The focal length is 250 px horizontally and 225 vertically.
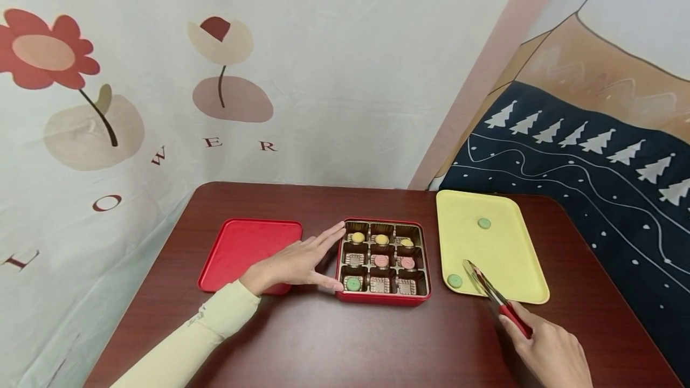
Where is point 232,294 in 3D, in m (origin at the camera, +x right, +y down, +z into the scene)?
(-0.183, 0.168, 0.380)

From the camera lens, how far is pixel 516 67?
46.3cm

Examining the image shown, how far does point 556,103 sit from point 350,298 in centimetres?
59.1

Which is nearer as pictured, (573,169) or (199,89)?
(199,89)

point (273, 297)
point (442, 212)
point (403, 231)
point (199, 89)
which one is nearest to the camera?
point (199, 89)

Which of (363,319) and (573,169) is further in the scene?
(573,169)

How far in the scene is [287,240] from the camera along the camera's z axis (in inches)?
22.77

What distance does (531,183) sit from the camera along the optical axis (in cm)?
70.0

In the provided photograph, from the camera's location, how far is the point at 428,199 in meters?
0.702

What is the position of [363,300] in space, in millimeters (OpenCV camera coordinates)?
(17, 227, 484)

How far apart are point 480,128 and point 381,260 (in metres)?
0.397

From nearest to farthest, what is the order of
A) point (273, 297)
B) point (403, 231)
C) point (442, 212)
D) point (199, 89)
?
point (199, 89) → point (273, 297) → point (403, 231) → point (442, 212)

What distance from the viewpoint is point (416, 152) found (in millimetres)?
602

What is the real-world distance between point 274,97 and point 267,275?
0.354 meters

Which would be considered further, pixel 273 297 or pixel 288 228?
pixel 288 228

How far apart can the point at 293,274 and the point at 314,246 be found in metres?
0.074

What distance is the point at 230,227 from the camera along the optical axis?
58.9 cm

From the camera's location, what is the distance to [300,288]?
1.705ft

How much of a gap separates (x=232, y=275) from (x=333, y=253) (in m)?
0.214

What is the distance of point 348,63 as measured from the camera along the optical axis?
1.395 ft

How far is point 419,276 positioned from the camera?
1.706ft

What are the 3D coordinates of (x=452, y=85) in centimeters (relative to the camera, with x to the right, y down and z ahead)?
(17.7, -21.6, 45.8)

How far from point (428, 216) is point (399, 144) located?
0.216 m
